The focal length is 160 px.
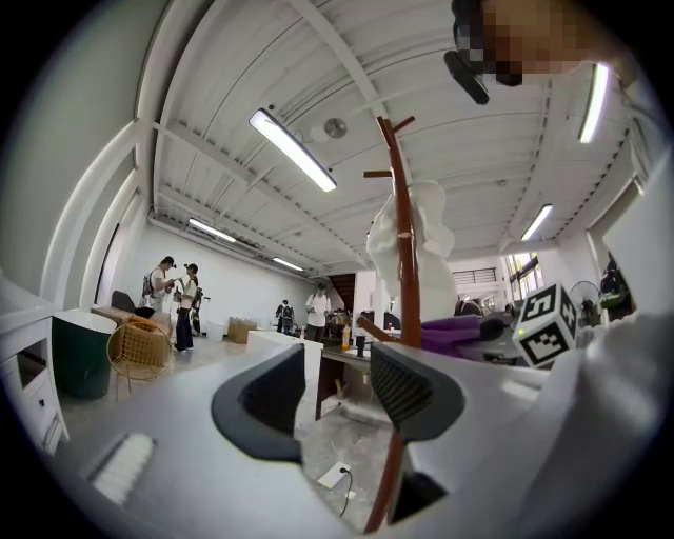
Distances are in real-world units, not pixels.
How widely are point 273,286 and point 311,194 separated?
3.903 metres

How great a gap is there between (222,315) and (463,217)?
625.8cm

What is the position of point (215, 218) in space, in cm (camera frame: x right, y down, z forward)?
(-271.2, -107.9, 285.1)

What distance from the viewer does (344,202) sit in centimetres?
249.8

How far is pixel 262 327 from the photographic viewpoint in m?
4.798

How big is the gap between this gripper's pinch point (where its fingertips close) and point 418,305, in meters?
0.177

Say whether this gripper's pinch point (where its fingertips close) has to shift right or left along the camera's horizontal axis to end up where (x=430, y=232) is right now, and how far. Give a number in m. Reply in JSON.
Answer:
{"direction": "right", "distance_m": 0.184}

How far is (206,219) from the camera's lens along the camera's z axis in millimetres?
2784

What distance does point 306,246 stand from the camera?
4.307 metres

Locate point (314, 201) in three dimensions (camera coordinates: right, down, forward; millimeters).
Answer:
(-431, -1116, 2531)

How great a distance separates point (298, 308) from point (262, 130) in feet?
18.289

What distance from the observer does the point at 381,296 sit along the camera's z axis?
461.8 centimetres

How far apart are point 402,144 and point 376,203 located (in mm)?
1053

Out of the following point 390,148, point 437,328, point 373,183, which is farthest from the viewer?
point 373,183

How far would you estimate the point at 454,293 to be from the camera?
30.6cm

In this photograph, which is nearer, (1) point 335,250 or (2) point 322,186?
(2) point 322,186

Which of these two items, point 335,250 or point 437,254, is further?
point 335,250

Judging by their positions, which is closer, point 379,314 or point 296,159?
point 296,159

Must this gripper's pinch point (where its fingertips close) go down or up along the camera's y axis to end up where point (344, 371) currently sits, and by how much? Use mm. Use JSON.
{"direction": "down", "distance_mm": 1115}

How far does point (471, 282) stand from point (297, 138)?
605.5 cm

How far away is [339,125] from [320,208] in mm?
1693

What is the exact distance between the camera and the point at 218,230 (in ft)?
10.101

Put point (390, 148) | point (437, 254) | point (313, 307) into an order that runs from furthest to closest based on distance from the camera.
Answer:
point (313, 307) > point (390, 148) > point (437, 254)

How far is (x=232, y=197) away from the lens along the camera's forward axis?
2447mm

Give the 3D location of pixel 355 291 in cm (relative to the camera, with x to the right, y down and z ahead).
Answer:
(51.4, 77.6, 521.5)

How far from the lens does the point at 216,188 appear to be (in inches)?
87.23

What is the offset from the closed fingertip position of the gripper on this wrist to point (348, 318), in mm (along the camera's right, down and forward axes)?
(271, 1702, 5218)
